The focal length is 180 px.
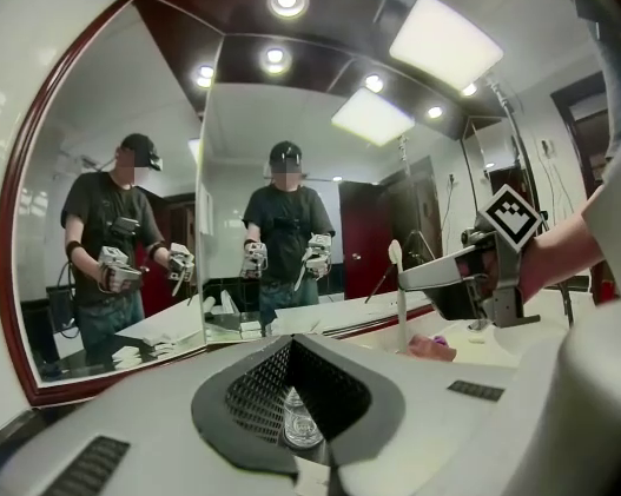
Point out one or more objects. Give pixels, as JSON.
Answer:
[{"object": "mirror", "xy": [152, 183]}, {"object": "white worktop", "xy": [517, 374]}, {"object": "white toothbrush", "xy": [398, 301]}, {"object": "clear glass cup", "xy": [299, 421]}]

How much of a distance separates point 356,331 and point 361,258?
5.343ft

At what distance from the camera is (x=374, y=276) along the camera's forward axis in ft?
6.757

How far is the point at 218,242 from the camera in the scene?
163.5 cm

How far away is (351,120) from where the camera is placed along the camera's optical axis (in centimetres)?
88.3

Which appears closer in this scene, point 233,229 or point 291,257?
point 291,257

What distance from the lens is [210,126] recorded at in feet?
3.790

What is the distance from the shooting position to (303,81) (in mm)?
685

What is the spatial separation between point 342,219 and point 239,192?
45.77 inches

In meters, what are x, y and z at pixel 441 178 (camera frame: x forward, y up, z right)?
(1.425, 0.635, 1.232)

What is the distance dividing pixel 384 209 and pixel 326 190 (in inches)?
31.37

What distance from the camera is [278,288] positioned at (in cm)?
105.7

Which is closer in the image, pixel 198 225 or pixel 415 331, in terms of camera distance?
pixel 198 225

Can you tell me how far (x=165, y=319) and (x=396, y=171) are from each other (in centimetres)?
271.5

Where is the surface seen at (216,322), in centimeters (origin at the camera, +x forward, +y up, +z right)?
(77.9, -37.9, -46.6)

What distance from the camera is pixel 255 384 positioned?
6.4 cm

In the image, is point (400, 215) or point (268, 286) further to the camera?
point (400, 215)

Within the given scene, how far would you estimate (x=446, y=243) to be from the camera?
1.440 meters
